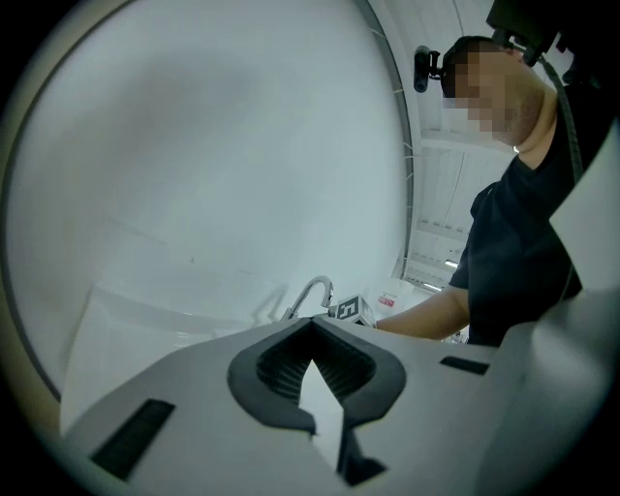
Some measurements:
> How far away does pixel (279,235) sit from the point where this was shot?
444 mm
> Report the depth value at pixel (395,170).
1273 mm
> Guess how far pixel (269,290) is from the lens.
470 mm
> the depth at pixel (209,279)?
312 mm
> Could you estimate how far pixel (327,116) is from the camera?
447 mm
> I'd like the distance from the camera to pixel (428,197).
2012 mm
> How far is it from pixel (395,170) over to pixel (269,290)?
1576 mm
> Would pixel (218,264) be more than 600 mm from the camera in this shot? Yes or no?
no
